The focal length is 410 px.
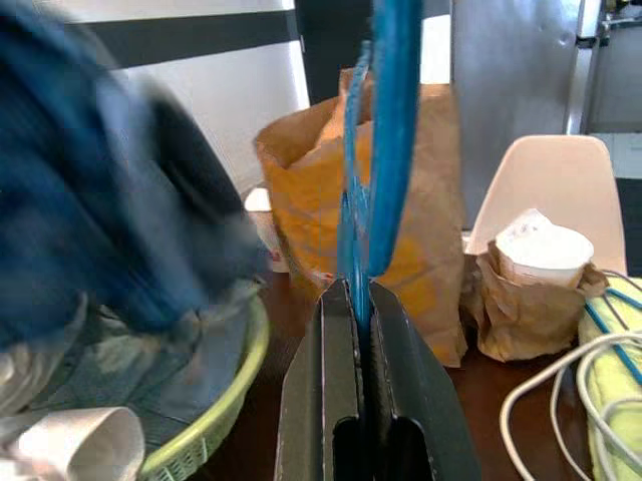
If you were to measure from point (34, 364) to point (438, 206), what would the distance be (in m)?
0.290

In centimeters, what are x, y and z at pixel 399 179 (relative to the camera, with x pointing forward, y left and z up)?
(6.1, -1.2, 0.8)

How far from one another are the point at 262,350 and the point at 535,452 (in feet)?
0.739

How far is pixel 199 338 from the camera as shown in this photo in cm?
31.1

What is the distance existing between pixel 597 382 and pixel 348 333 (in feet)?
1.124

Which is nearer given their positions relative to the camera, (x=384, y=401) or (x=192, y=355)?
(x=384, y=401)

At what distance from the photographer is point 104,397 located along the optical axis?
258mm

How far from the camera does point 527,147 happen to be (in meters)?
0.920

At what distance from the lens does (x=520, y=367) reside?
36.2 cm

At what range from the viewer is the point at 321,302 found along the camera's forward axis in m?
0.086

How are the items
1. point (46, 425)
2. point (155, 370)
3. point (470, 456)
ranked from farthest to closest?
1. point (155, 370)
2. point (46, 425)
3. point (470, 456)

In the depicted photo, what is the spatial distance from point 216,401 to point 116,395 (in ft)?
0.220

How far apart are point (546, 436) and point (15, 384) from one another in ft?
1.187

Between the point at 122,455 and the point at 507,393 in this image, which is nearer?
the point at 122,455

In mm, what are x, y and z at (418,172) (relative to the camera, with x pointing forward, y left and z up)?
(300, -73, 46)

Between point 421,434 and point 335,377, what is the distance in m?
0.017

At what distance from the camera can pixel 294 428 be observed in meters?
0.063

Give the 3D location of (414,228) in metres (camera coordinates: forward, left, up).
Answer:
(0.299, -0.070, 0.004)

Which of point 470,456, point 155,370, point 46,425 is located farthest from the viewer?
point 155,370

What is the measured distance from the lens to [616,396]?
30.5 centimetres

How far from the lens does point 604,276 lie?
32.6 cm

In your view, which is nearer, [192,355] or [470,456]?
[470,456]

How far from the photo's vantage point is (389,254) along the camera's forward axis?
0.222 feet
